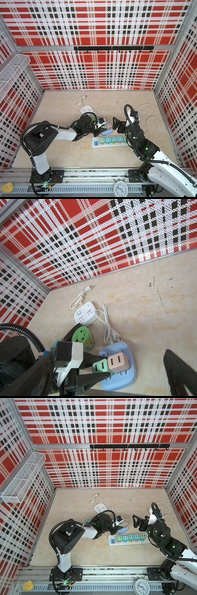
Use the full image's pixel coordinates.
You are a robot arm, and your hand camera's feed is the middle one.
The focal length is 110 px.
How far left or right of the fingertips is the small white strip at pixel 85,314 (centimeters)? left 8.9 cm
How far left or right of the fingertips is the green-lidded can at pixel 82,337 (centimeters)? left 8.2 cm
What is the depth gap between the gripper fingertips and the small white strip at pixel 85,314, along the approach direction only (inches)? roughly 12.5 in
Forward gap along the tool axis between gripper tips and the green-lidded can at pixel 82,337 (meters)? roughly 0.208 m
